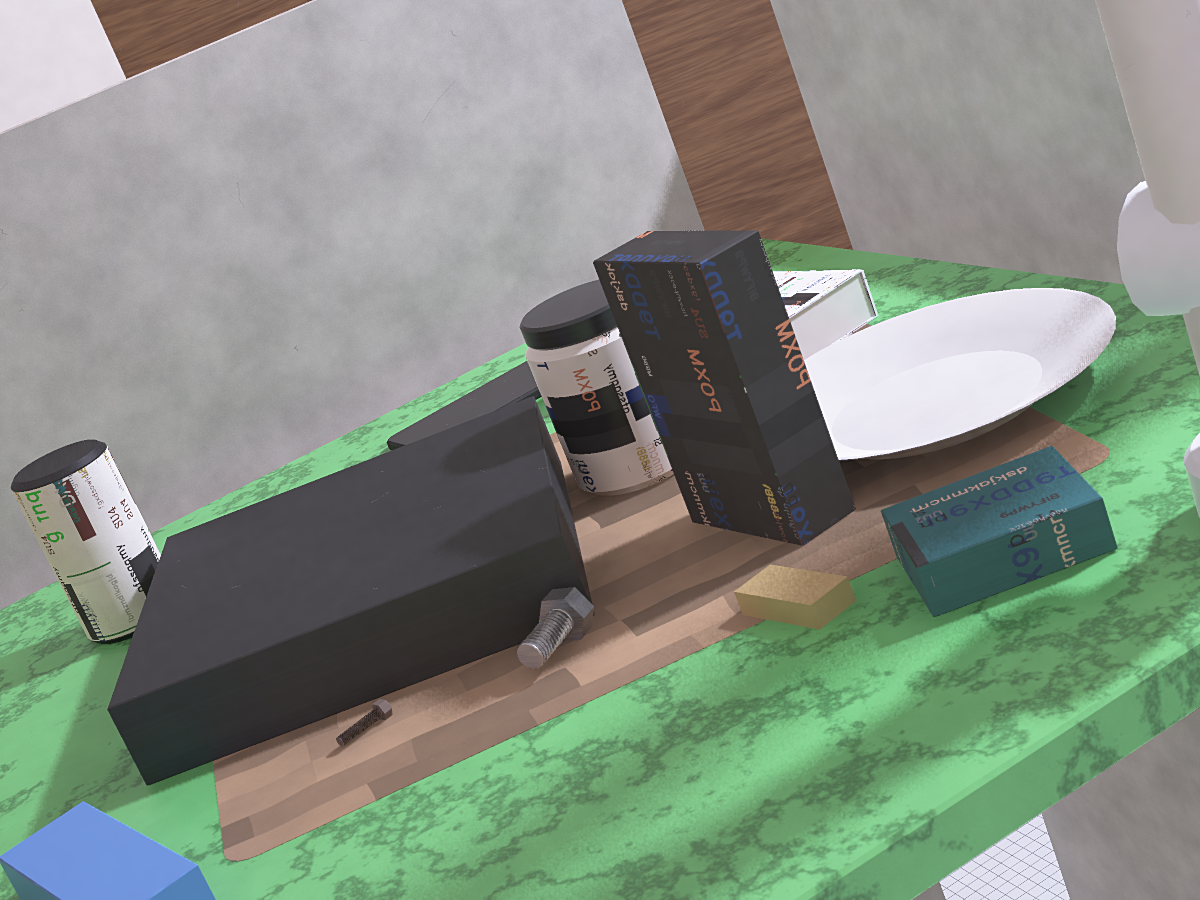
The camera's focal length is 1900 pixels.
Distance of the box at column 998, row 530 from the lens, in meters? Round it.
0.87

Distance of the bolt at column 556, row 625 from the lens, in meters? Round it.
0.97

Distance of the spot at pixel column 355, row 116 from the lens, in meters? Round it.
1.54

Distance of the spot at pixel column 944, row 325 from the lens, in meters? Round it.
1.18

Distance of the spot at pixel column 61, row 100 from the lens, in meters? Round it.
3.18

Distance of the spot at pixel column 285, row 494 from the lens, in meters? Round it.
1.23

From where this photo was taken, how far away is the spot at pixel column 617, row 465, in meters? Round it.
1.14

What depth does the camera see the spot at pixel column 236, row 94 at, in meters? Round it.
1.49

